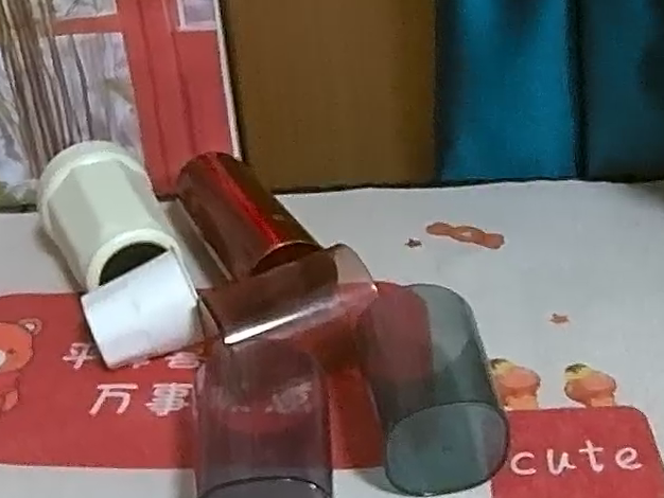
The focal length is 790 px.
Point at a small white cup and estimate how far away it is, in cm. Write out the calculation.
Pixel: (141, 316)
Opposite edges: (92, 335), (195, 292)
Size in pixels = sqrt((195 - 92)^2 + (335 - 292)^2) = 112 px
Physical size ≈ 6.7 cm
Distance from the camera = focal length * physical size / size in pixels = 790 * 6.7 / 112 = 47.3 cm
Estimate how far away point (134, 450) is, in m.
0.429
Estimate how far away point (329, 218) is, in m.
0.625
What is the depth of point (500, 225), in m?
0.593
